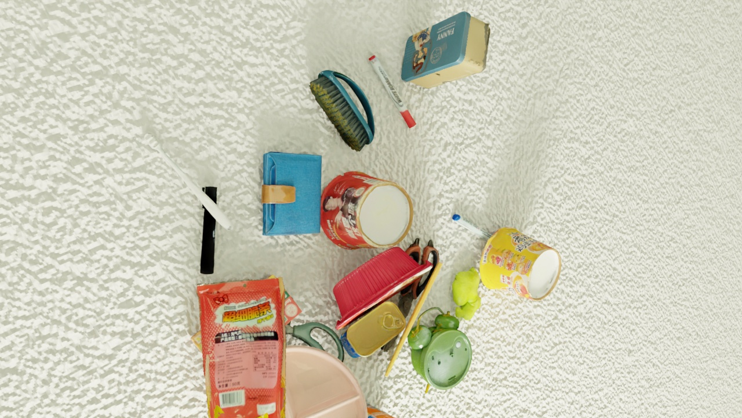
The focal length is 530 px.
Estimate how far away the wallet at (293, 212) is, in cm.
85.4
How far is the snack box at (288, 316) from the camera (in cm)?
82.5
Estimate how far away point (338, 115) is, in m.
0.856
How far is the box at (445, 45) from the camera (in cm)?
90.1
